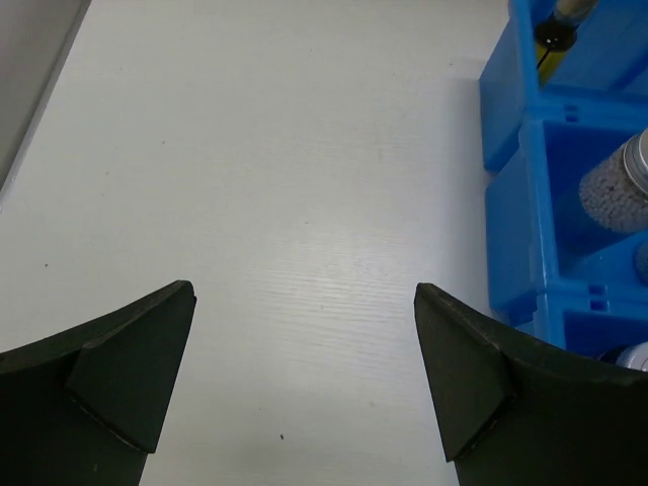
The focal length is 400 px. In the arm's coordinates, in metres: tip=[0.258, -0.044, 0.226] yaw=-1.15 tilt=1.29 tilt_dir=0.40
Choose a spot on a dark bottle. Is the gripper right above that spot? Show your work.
Dark bottle: pixel (556, 30)
Where the gripper would land: (294, 363)
Offset right in the picture ≈ 0.217 m
Offset up in the picture ≈ 0.263 m
Picture right, in the arm's axes = (cos(yaw), sin(yaw)) = (cos(-1.15), sin(-1.15)) = (0.408, -0.913)
Picture up, in the arm's axes = (-sin(yaw), cos(yaw)) = (0.913, 0.408)
Move = offset right · picture right + offset up · picture up = 0.217 · (0.408, -0.913) + 0.263 · (0.913, 0.408) = (0.329, -0.091) m
Target = tip + move = (0.258, -0.044) + (0.329, -0.091) = (0.587, -0.135) m
Length of the move = √(0.329² + (-0.091)²) = 0.341 m
Lined up (within 0.02 m)? 0.341 ≥ 0.02, so no
